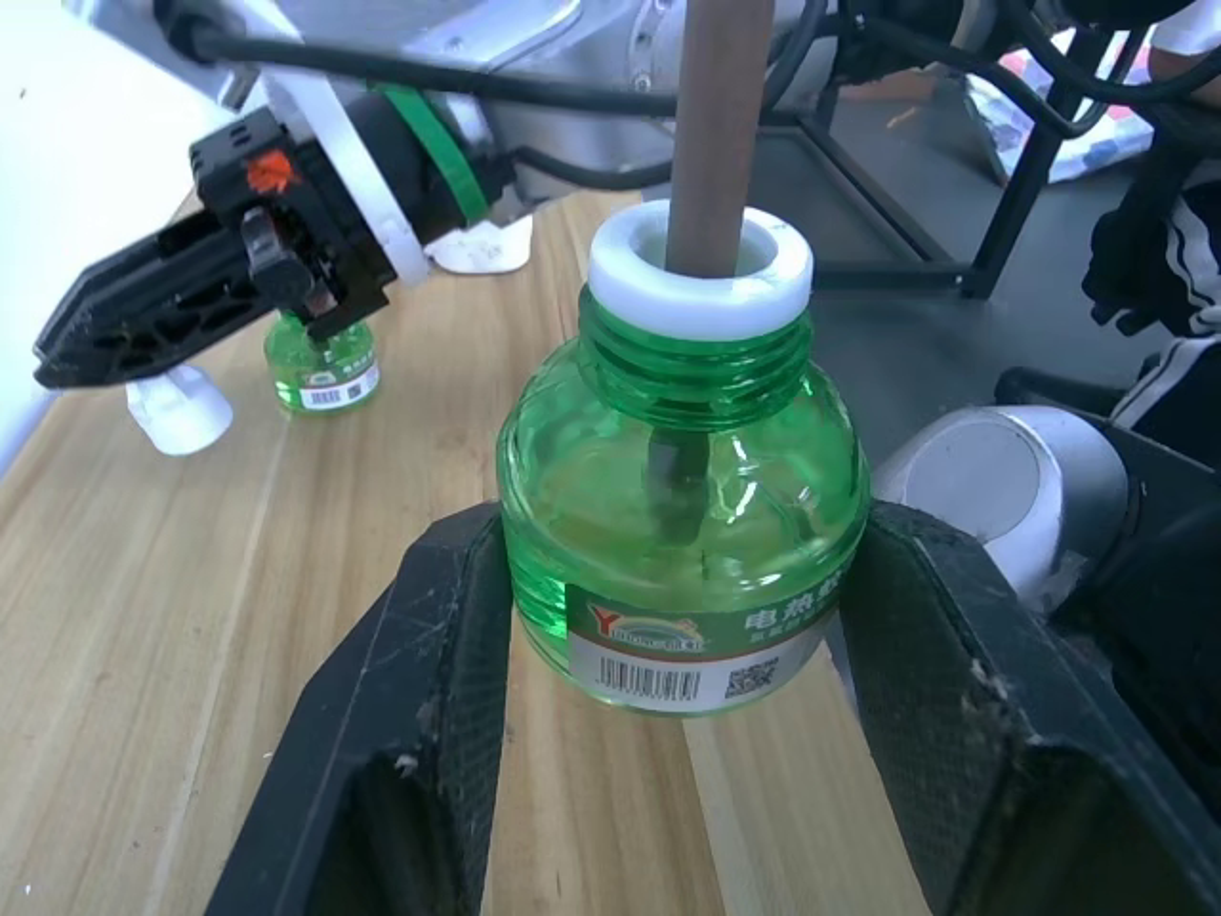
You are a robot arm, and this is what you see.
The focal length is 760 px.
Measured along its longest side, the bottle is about two inches.
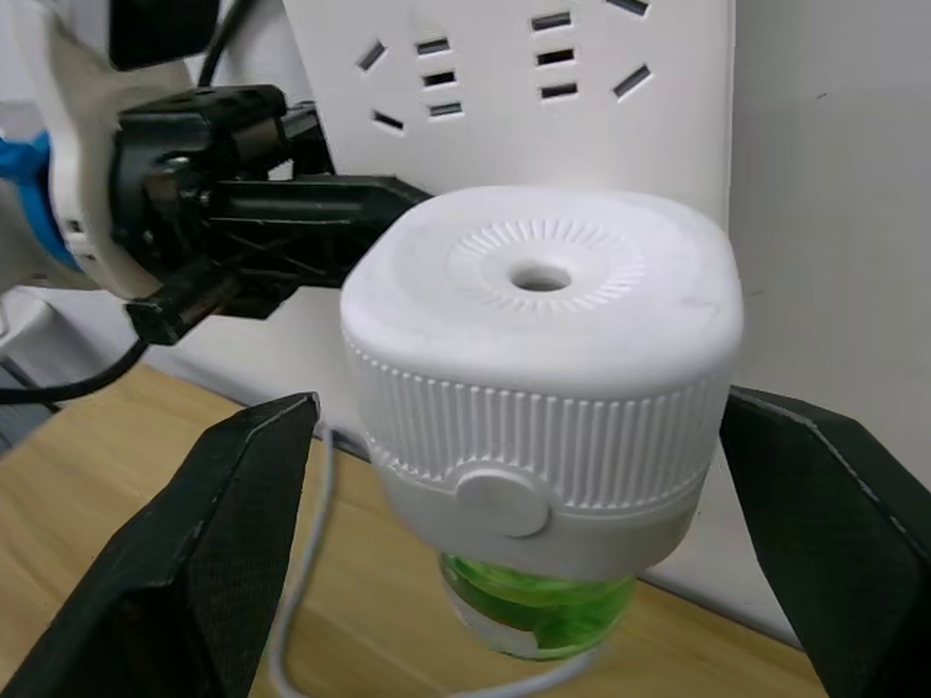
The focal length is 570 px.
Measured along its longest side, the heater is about four inches.
